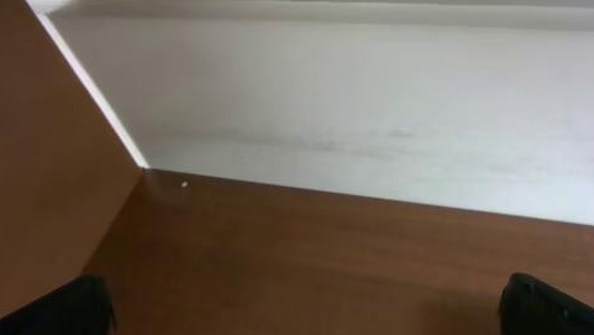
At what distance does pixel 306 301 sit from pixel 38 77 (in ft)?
1.758

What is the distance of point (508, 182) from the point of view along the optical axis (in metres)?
0.626

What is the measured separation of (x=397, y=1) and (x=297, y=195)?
1.382 feet

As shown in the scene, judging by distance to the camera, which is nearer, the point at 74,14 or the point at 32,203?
the point at 74,14

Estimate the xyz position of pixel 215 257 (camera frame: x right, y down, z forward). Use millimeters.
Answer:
(-142, 157, 712)

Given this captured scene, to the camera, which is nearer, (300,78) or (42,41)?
(300,78)

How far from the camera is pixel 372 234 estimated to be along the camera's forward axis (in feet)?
2.291

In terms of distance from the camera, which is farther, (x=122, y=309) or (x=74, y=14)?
(x=122, y=309)

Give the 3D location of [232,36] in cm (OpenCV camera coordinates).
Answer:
(-8.7, -17.8, 54.0)

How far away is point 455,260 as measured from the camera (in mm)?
648

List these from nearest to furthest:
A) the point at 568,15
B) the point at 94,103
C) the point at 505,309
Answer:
the point at 505,309 → the point at 568,15 → the point at 94,103

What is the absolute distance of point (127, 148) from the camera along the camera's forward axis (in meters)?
0.828

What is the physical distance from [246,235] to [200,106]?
241mm

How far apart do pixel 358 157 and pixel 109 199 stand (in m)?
0.487

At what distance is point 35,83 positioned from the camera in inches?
24.01

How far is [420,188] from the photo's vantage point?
0.693 m

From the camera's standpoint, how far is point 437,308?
0.603m

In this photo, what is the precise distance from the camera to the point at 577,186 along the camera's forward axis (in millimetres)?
592

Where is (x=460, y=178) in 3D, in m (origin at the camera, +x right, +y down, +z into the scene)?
(0.267, 0.018, 0.647)

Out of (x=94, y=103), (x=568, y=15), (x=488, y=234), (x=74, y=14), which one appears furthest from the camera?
(x=94, y=103)

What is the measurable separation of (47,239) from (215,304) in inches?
11.32

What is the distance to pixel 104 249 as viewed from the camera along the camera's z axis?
0.754 meters

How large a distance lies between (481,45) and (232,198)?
518mm
